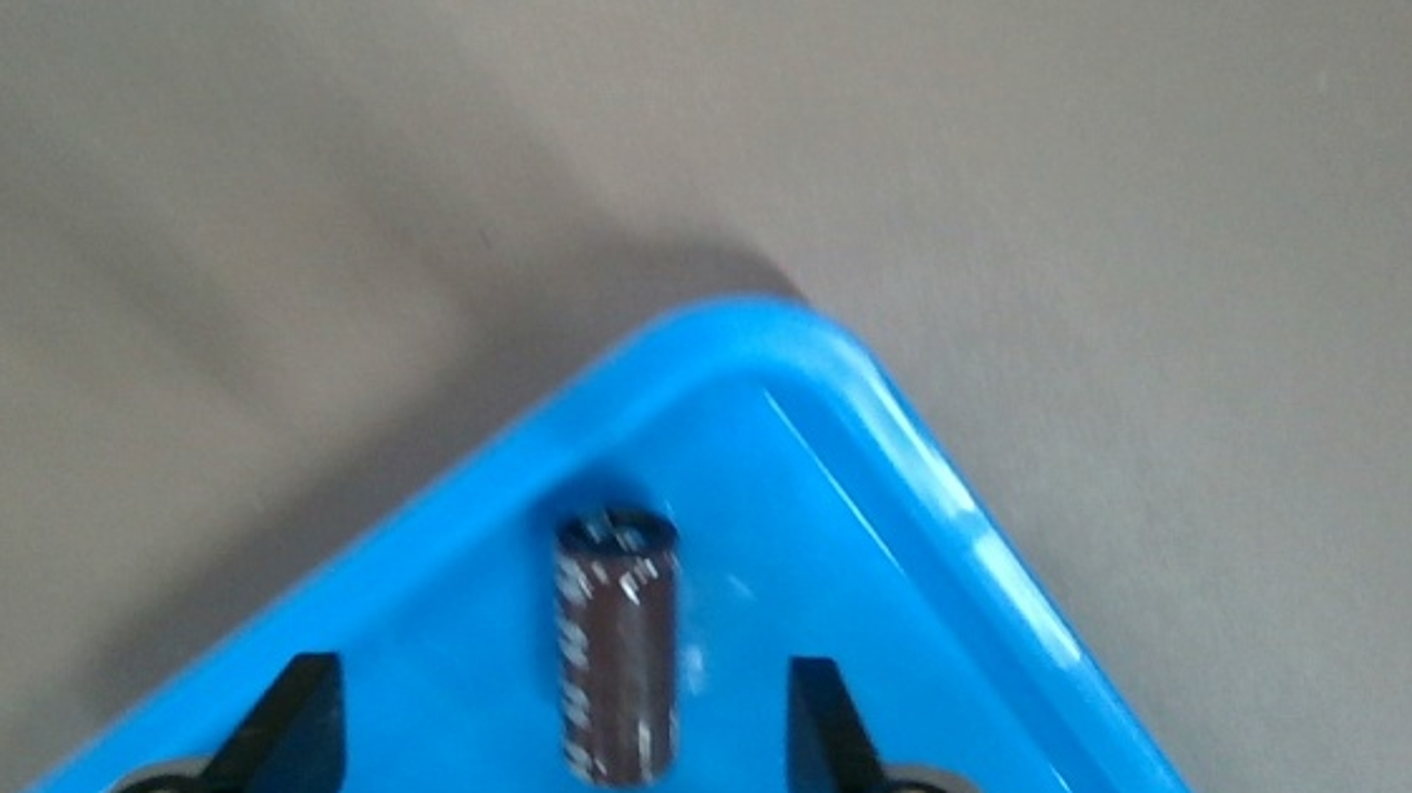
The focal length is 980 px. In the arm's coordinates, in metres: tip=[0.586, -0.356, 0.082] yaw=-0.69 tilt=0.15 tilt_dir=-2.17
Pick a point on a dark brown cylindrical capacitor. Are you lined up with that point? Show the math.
Dark brown cylindrical capacitor: pixel (620, 550)
Going straight down, the gripper lands at: (575, 572)
Offset right in the image ≈ 0.010 m
Offset up in the image ≈ 0.003 m
Image right, in the arm's axes = (cos(yaw), sin(yaw)) = (cos(-0.69), sin(-0.69)) = (0.771, -0.637)
Image up, in the arm's axes = (-sin(yaw), cos(yaw)) = (0.637, 0.771)
Move = offset right * image right + offset up * image up = 0.010 * (0.771, -0.637) + 0.003 * (0.637, 0.771) = (0.010, -0.004) m
New position = tip + move = (0.586, -0.356) + (0.010, -0.004) = (0.596, -0.360) m
Distance to move = sqrt(0.010^2 + (-0.004)^2) = 0.011 m
Lined up (within 0.02 m)? 0.011 < 0.02, so yes
